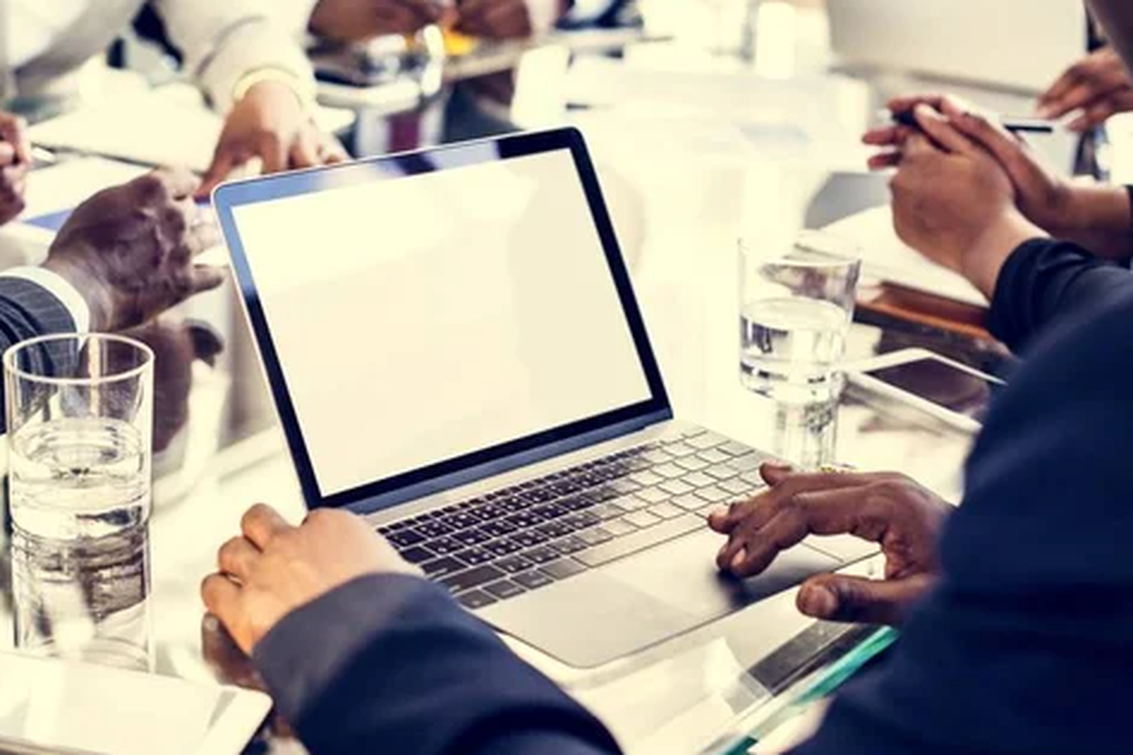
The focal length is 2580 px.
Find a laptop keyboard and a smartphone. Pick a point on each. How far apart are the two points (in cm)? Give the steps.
Laptop keyboard: at (576, 514), depth: about 143.6 cm
Smartphone: at (930, 384), depth: about 165.8 cm
Difference in the image plane: about 25.0 cm
Depth difference = 165.8 - 143.6 = 22.2 cm
Total distance = sqrt(difference in the image plane^2 + depth difference^2) = sqrt(25.0^2 + 22.2^2) = 33.4 cm
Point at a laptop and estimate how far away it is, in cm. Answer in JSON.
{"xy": [494, 389], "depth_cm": 148.9}
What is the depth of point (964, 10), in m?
2.463
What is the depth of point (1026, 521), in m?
1.024
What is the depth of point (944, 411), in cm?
161.4
